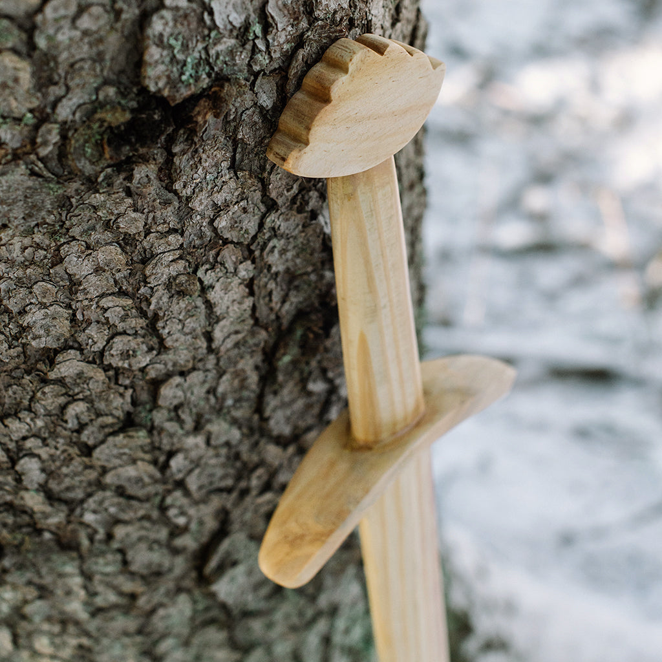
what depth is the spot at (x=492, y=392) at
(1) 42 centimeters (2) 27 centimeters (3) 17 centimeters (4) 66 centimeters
(1)
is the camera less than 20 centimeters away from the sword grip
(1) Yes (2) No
(2)
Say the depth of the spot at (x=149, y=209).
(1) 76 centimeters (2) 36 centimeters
(2)
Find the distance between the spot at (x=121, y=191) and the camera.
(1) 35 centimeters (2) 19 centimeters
(1)
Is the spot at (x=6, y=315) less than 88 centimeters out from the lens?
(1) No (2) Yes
(2)
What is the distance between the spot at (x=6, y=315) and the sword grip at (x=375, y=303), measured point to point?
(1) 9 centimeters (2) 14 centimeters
(2)
